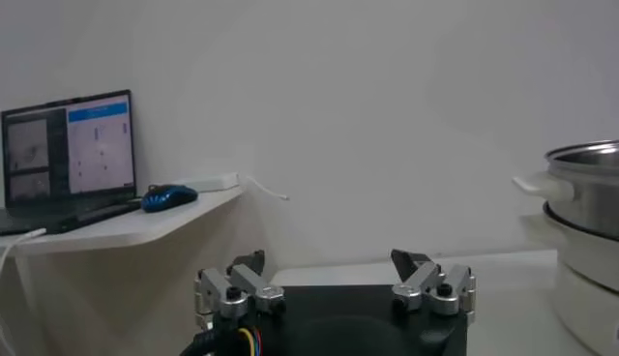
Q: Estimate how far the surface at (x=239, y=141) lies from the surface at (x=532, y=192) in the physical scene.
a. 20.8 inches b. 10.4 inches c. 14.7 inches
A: a
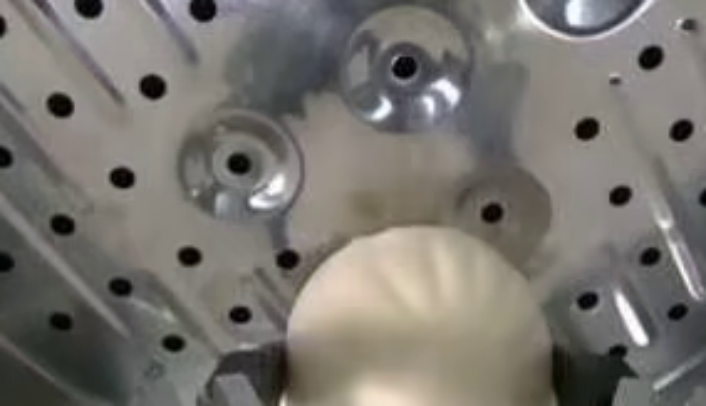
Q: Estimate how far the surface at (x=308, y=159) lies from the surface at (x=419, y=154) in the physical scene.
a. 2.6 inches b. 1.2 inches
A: b
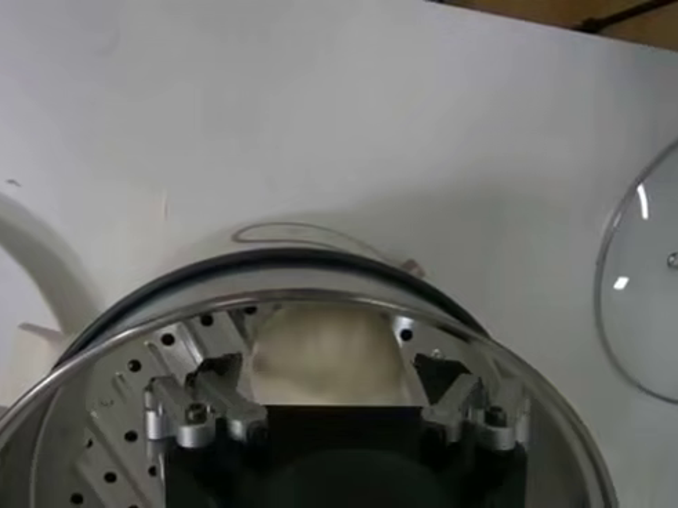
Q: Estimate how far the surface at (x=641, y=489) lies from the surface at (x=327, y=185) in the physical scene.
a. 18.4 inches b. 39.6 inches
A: a
